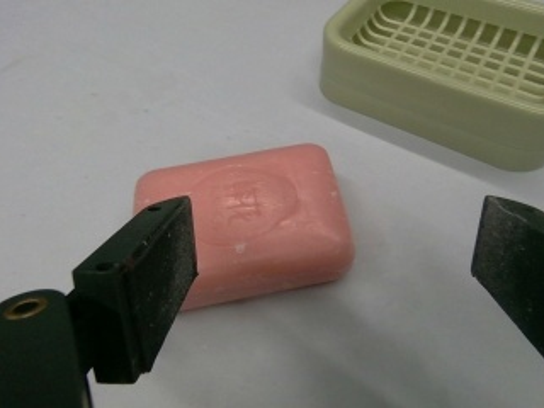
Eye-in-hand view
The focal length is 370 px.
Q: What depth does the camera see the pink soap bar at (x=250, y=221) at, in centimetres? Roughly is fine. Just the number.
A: 13
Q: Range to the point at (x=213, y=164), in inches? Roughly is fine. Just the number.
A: 6
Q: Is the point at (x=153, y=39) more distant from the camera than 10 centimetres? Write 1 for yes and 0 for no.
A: 1
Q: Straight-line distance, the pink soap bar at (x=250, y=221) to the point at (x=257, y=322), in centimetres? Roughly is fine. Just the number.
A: 4
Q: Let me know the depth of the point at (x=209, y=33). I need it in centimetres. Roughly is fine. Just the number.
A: 25
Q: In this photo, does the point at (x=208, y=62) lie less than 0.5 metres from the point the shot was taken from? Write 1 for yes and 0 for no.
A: 1
